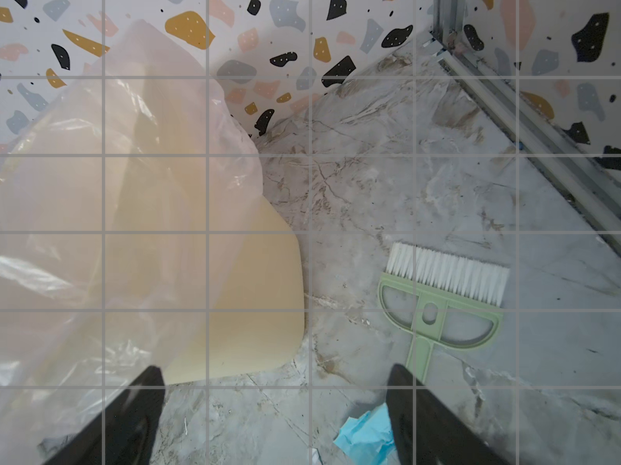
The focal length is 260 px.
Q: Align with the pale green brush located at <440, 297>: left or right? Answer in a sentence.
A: I'm going with right.
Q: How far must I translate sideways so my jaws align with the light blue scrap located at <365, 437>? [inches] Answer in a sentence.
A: It's 3.5 inches to the right.
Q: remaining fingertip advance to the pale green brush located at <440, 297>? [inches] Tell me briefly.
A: Approx. 5.7 inches.
